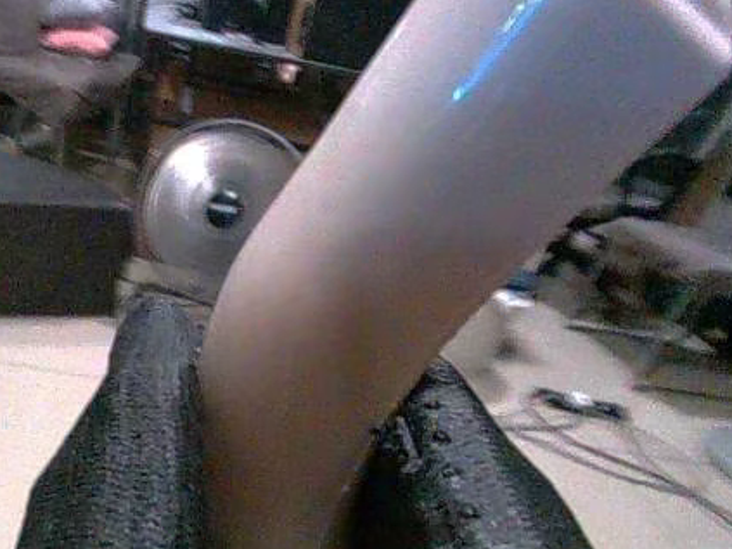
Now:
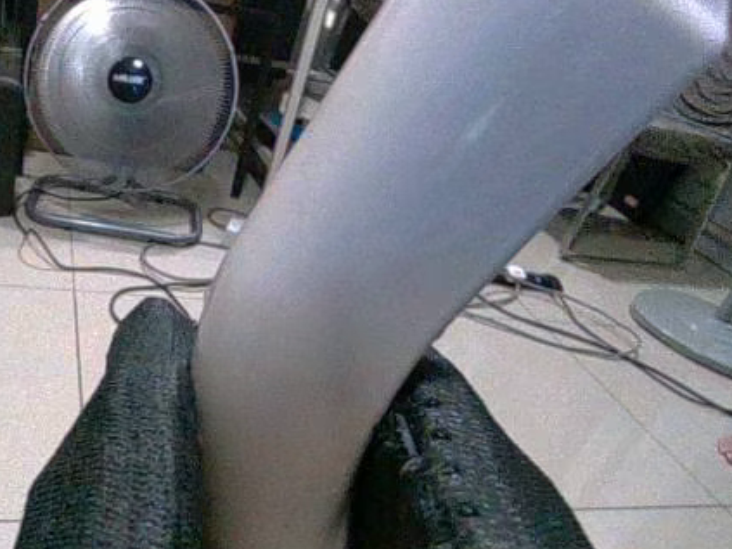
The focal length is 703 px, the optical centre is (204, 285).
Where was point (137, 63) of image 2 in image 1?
[232, 194]
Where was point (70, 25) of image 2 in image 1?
[176, 159]
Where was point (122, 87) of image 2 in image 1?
[216, 214]
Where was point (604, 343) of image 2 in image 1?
[671, 478]
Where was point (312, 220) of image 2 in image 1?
moved
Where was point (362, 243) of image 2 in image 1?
moved
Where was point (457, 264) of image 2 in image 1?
on the gripper
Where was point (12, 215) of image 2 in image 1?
[116, 316]
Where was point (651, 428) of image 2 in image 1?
out of view
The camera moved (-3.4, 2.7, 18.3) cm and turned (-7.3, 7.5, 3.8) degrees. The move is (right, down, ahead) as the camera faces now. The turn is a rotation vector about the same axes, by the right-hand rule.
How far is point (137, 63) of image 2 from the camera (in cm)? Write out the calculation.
In image 1: (232, 194)
Lens distortion: small
With the camera's turn undone = (232, 194) rotated by (7.3, -7.5, -3.8) degrees = (130, 102)
Shift in y = 102 - 63 = 39 px
Pixels from centre = 102 - 285 = -183 px
Depth = (focal length * move down - pixels from centre * move ahead) / shift = (703 * 2.7 - (-183) * 18.3) / 39 = (1898.1 - (-3348.9)) / 39 = 5247 / 39 = 134.5 cm
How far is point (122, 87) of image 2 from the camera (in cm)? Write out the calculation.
In image 1: (216, 214)
Lens distortion: small
With the camera's turn undone = (216, 214) rotated by (7.3, -7.5, -3.8) degrees = (115, 123)
Shift in y = 123 - 87 = 36 px
Pixels from centre = 123 - 285 = -162 px
Depth = (focal length * move down - pixels from centre * move ahead) / shift = (703 * 2.7 - (-162) * 18.3) / 36 = (1898.1 - (-2964.6)) / 36 = 4862.7 / 36 = 135.1 cm
